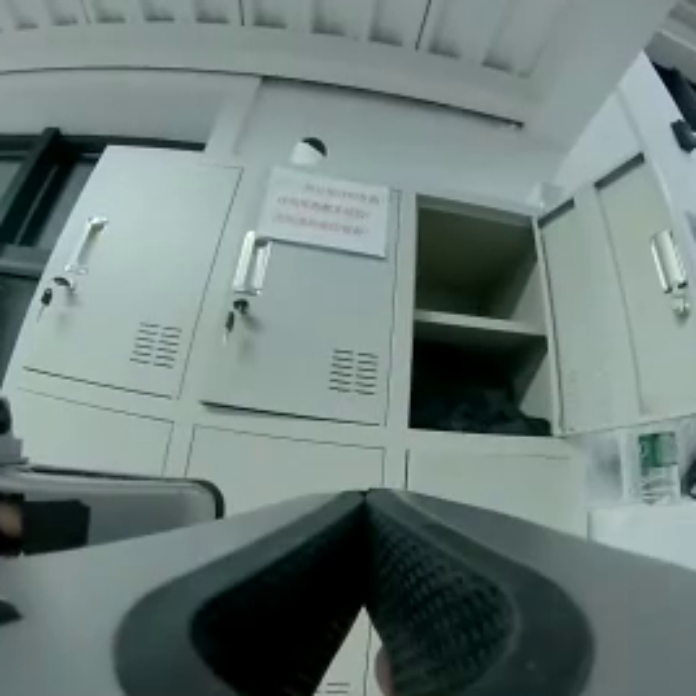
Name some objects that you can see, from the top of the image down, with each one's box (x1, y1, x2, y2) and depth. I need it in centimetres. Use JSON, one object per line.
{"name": "white metal cabinet", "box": [13, 148, 239, 397], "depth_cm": 57.0}
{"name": "white paper sign", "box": [257, 169, 390, 257], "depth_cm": 64.7}
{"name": "white metal cabinet", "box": [200, 192, 397, 426], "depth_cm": 56.6}
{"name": "white metal cabinet", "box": [538, 192, 634, 431], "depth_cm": 55.6}
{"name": "white metal cabinet", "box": [10, 390, 171, 475], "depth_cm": 44.6}
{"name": "white metal cabinet", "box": [408, 447, 587, 535], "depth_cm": 52.9}

